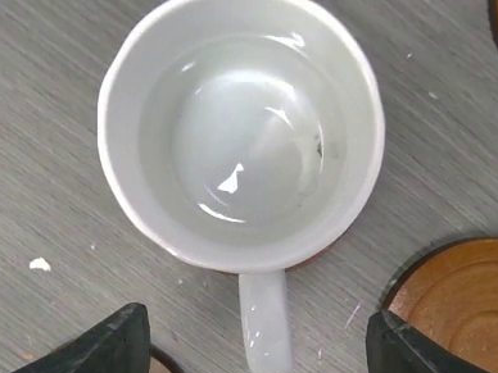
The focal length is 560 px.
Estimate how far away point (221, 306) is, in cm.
27.1
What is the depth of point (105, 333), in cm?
12.0
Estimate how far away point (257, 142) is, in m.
0.258
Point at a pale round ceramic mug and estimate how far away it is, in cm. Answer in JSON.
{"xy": [241, 124], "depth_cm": 25.7}
